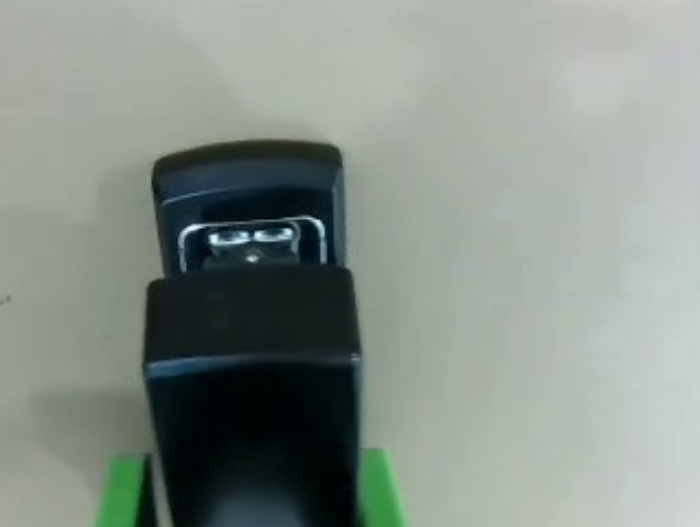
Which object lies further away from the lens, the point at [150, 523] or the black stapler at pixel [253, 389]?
The point at [150, 523].
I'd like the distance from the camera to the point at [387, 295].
14.6 centimetres.
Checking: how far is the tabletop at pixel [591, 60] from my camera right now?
13.1 centimetres.
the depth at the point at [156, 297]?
9.6 centimetres.
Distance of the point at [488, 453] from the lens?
16.6 centimetres.
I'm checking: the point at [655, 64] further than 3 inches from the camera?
Yes.
